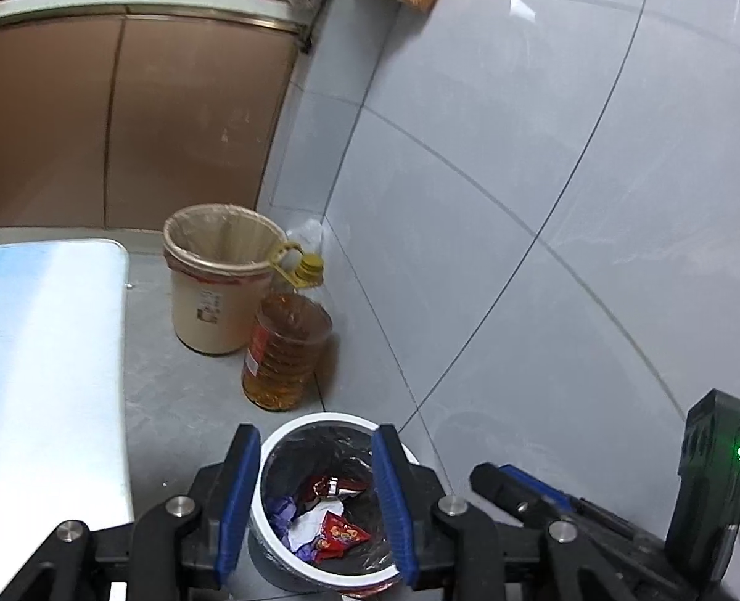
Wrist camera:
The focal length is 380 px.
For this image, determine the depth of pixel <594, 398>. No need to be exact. 11 in
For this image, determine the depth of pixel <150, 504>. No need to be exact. 20 in
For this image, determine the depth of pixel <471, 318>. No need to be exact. 18 in
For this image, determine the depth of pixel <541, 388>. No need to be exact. 14 in
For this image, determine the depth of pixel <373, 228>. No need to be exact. 28 in
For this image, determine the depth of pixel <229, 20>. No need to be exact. 27 in
